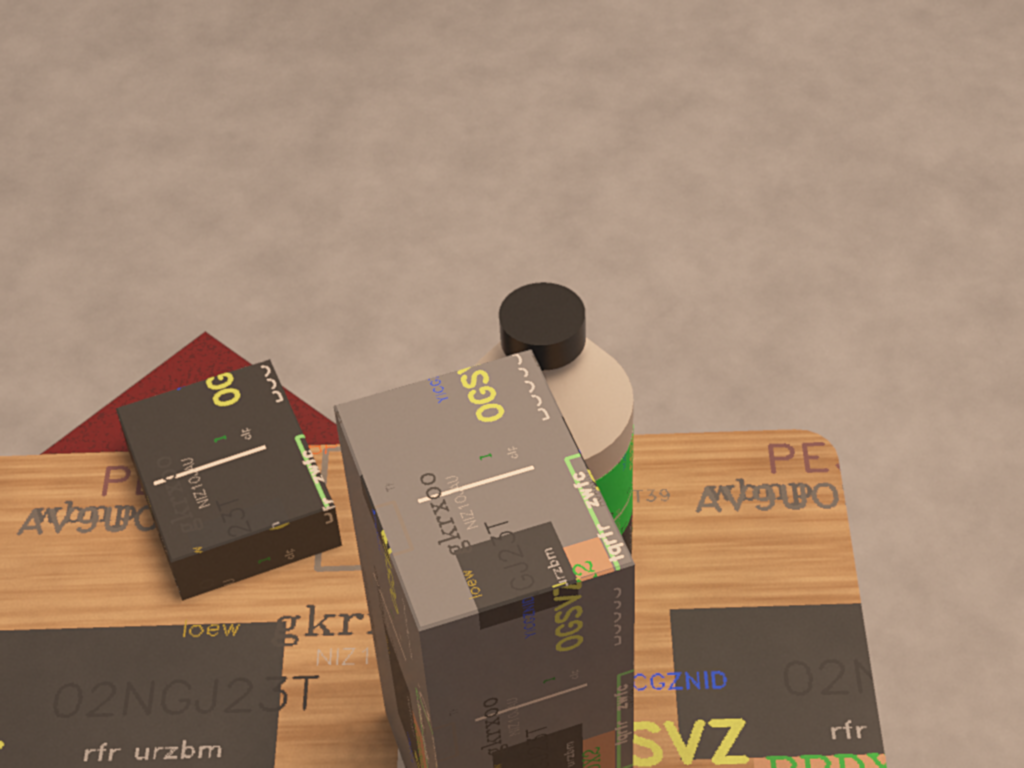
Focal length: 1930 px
Looking at the box located at <490, 574> and the spot at pixel <128, 152>, the one further back is the spot at pixel <128, 152>.
The camera's distance to the spot at pixel <44, 10> is greater than its distance to the spot at pixel <394, 547> by 5.4 ft.
The spot at pixel <947, 164> is at a depth of 6.5 ft.
Weighing the spot at pixel <618, 740> against the spot at pixel <422, 320> for camera distance, the nearer is the spot at pixel <618, 740>.
As far as I can tell, the spot at pixel <851, 579> is 2.5 ft from the camera.
As the crow flies, the spot at pixel <947, 164> to the box located at <490, 574> is 5.0 ft.
